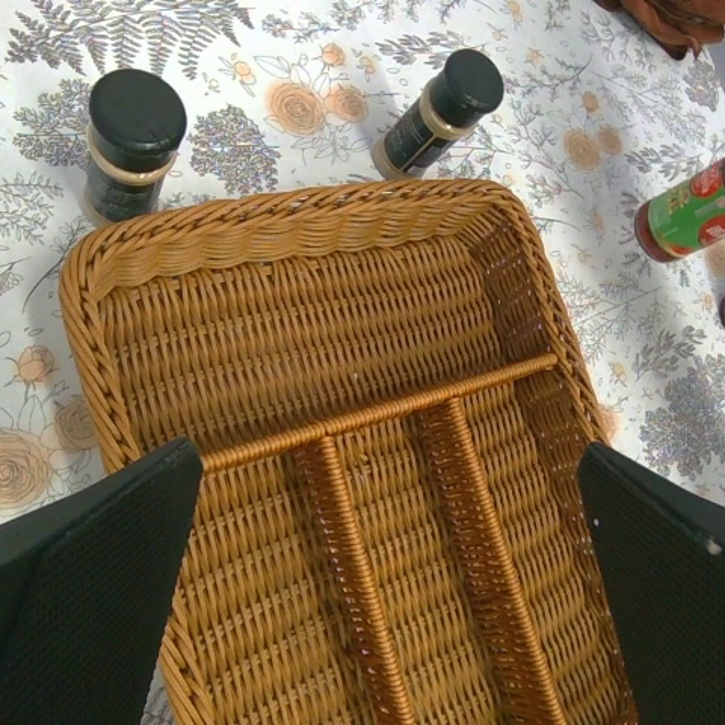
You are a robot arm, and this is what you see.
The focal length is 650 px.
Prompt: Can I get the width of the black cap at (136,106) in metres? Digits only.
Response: 0.040

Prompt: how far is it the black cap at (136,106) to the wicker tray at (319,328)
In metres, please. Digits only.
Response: 0.167

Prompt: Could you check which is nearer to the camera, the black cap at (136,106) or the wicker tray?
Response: black cap

